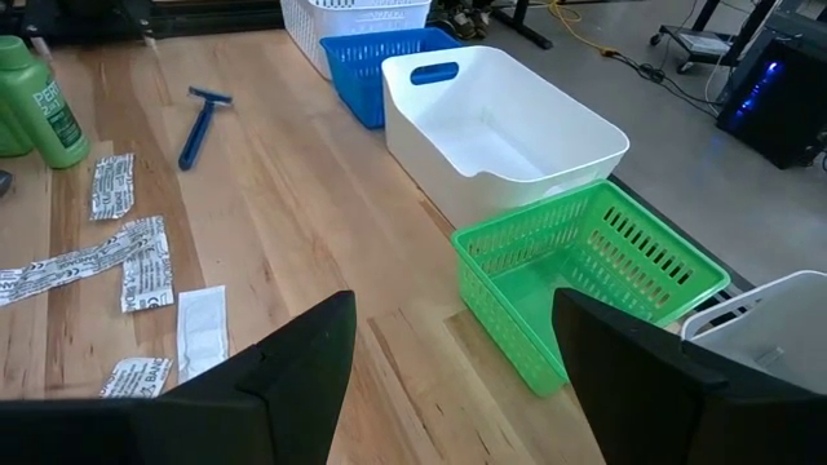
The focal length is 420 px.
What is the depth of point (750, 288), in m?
1.545
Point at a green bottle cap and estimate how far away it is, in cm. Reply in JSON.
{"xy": [16, 57], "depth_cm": 29.6}
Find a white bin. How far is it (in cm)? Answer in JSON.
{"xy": [498, 142], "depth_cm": 44.8}
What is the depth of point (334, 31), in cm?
46.3
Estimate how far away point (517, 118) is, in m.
0.430
